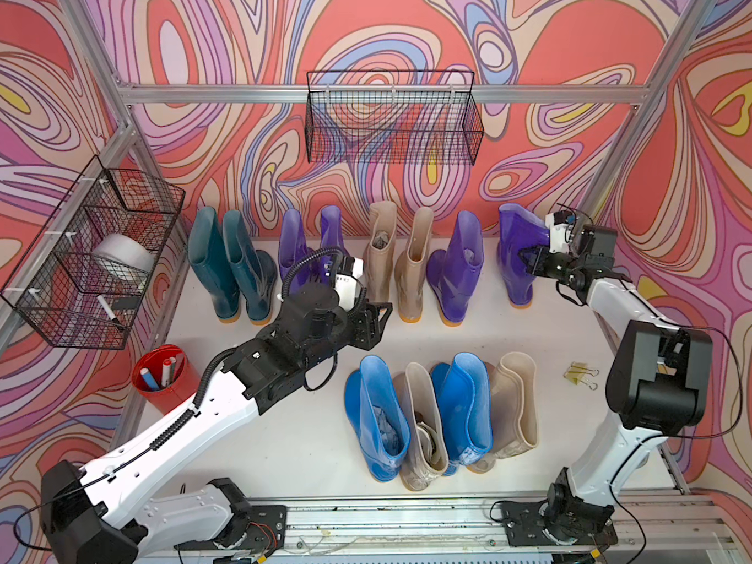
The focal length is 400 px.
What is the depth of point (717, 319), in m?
0.75
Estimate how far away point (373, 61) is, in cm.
88.7
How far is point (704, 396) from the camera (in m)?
0.51
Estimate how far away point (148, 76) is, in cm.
89.1
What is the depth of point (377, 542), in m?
0.74
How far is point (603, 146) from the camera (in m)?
1.04
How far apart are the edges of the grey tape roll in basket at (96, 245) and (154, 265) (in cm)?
11.7
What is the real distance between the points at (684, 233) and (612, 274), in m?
0.27
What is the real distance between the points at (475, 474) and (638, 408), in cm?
39.2
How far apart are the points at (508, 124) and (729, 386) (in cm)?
70.6
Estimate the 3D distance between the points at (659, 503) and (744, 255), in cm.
49.3
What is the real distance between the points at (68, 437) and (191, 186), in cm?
66.4
